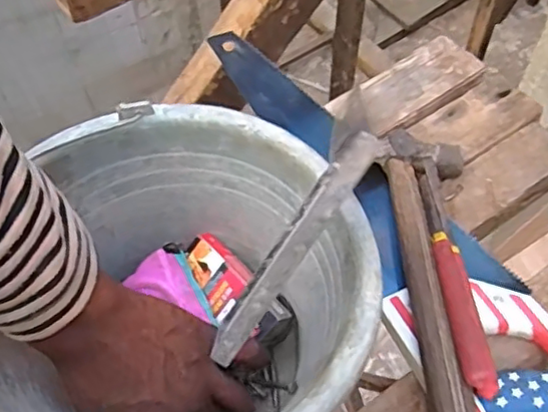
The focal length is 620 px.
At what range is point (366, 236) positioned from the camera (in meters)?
0.37

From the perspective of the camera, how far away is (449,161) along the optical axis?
1.846ft

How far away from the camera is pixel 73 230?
32.8 cm

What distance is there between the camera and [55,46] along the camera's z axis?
2.17 m

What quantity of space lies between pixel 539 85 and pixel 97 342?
4.519ft

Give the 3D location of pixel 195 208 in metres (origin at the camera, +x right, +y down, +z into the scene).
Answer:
(-0.058, 0.002, 0.471)

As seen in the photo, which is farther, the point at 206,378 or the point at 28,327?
the point at 206,378

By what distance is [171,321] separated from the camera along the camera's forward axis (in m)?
0.39

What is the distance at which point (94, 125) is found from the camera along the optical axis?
1.336ft

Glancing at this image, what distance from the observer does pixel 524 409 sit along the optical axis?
0.42 metres

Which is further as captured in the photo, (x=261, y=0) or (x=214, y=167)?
(x=261, y=0)

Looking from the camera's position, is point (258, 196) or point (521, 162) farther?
point (521, 162)

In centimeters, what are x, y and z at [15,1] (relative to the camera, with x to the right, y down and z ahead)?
(-78.9, -62.1, 198.2)

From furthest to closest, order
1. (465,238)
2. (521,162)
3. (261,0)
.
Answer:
1. (261,0)
2. (521,162)
3. (465,238)

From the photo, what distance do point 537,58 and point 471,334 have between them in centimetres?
119.5

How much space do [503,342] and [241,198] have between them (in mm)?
236

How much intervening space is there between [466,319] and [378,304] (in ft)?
0.42

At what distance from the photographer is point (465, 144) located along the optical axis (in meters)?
0.61

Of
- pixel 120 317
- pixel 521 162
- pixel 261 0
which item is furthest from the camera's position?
pixel 261 0

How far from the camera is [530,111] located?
24.69 inches

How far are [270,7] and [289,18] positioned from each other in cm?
2.9

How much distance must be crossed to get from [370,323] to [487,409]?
5.97 inches

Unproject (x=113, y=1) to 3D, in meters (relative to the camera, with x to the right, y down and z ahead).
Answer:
(-0.110, -0.139, 0.443)
